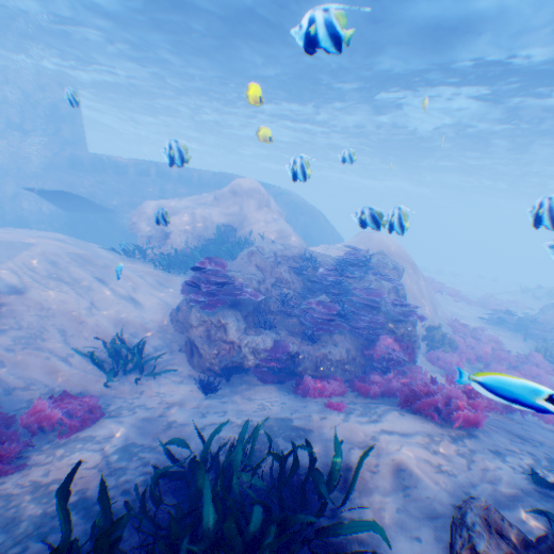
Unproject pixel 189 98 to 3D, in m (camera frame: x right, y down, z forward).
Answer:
(-7.31, -14.76, 28.50)

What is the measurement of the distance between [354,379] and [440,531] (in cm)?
426

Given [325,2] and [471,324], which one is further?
[471,324]

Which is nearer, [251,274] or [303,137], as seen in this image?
[251,274]

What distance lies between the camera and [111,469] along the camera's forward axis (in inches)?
184

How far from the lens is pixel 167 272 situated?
1359 cm

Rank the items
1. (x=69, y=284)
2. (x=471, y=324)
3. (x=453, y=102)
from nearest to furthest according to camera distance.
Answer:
(x=69, y=284) → (x=471, y=324) → (x=453, y=102)

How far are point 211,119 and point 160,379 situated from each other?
31852 millimetres

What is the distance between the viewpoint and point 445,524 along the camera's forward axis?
149 inches

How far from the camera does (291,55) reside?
1851 cm

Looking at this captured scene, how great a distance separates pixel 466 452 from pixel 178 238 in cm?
1291

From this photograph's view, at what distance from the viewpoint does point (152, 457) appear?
499 cm

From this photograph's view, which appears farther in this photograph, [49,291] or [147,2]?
[147,2]

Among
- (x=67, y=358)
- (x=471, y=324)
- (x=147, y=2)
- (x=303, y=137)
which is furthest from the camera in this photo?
(x=303, y=137)

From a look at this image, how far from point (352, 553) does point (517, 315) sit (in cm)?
2019

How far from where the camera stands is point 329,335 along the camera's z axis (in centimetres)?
961

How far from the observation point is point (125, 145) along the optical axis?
60.5m

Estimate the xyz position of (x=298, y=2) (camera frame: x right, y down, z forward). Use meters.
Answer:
(0.87, -11.05, 13.98)

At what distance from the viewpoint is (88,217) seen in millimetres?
20994

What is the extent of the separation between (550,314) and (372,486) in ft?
66.0

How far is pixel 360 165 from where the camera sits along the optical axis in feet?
151

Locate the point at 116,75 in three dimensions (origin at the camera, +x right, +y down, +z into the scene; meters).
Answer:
(-11.94, -14.98, 25.56)

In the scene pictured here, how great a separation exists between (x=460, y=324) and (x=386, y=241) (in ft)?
18.0
